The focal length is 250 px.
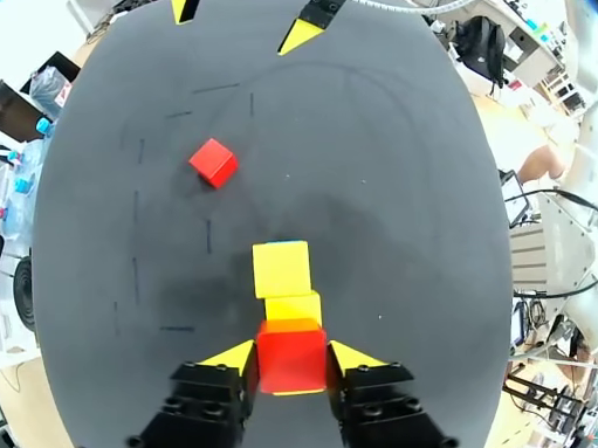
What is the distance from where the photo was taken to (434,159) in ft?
0.854

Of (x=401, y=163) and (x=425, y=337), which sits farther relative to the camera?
(x=401, y=163)

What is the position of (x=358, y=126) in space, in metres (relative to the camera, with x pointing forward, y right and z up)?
(0.258, 0.067, 0.111)

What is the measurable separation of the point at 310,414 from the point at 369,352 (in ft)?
0.289

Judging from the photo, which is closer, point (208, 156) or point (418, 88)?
point (208, 156)

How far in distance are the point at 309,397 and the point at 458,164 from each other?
1.054 ft

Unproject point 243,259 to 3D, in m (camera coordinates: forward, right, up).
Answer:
(0.219, -0.050, -0.032)

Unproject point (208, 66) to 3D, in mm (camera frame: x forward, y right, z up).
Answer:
(263, -115, 214)

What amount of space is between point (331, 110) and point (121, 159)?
251mm

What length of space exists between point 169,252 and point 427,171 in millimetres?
291

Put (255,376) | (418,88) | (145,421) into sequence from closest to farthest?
(255,376), (145,421), (418,88)

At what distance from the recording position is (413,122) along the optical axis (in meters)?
0.269

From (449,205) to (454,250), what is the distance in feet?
0.174

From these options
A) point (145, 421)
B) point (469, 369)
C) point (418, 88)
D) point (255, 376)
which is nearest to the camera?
point (255, 376)

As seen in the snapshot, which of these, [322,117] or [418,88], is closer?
[322,117]

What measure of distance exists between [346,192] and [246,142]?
11.4cm

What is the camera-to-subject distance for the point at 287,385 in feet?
0.300

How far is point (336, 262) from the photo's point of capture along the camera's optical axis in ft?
0.738

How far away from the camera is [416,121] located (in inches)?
10.61

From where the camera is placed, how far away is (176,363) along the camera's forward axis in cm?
19.2

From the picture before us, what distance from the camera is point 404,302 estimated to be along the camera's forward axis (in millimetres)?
223

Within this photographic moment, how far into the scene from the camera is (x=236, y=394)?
6.7cm

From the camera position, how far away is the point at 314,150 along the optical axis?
0.246 m
